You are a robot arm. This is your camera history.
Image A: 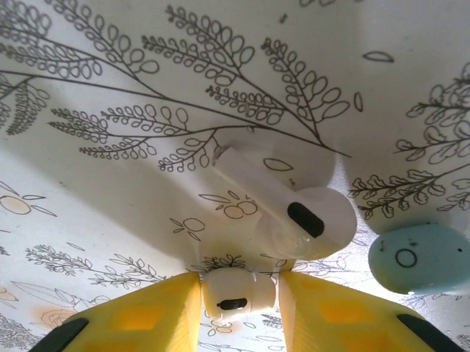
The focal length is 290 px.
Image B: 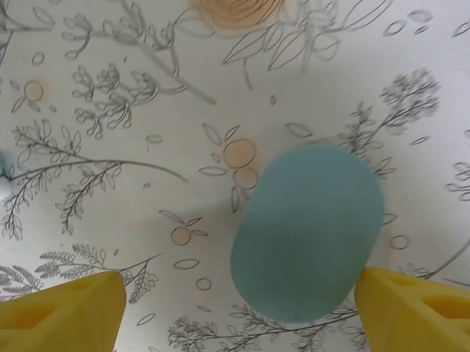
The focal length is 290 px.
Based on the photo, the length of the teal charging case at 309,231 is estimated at 70 millimetres.
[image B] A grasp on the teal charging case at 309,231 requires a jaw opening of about 48 millimetres.
